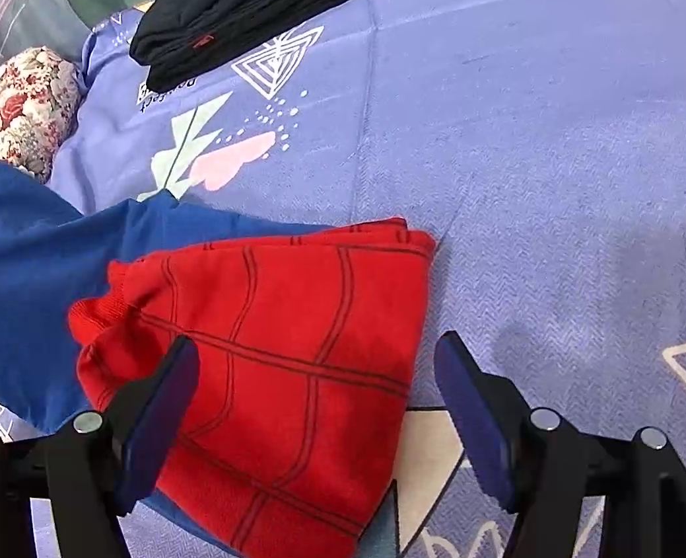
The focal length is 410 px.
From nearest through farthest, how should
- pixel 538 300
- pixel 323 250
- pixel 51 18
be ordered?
pixel 538 300 < pixel 323 250 < pixel 51 18

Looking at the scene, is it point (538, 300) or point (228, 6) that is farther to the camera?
point (228, 6)

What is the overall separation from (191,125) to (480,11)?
0.947 ft

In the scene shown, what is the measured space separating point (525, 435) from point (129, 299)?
216mm

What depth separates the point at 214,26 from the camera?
13.27 inches

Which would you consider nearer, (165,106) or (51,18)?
(165,106)

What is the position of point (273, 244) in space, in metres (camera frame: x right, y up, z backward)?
(-0.034, 0.017, -0.196)

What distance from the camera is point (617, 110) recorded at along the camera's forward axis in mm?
170

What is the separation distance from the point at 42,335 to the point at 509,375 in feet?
0.860

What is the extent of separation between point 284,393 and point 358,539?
0.228 ft

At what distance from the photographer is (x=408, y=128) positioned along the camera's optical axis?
23.1 cm

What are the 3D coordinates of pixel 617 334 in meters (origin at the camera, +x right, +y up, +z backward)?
(0.108, -0.024, -0.132)

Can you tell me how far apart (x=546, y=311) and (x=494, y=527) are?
0.087 m

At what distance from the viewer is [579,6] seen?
0.671ft

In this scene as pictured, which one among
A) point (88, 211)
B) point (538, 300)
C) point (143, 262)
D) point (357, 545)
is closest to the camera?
point (357, 545)

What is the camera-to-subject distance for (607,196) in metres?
0.157

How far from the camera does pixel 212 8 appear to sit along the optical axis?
1.058ft

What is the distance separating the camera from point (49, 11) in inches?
19.47

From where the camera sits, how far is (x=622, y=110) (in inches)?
6.61

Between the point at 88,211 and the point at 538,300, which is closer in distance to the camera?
the point at 538,300

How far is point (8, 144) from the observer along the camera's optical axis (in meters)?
0.488

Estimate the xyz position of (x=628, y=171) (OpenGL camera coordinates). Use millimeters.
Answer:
(139, 47, -155)

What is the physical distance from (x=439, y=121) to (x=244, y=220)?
0.427ft
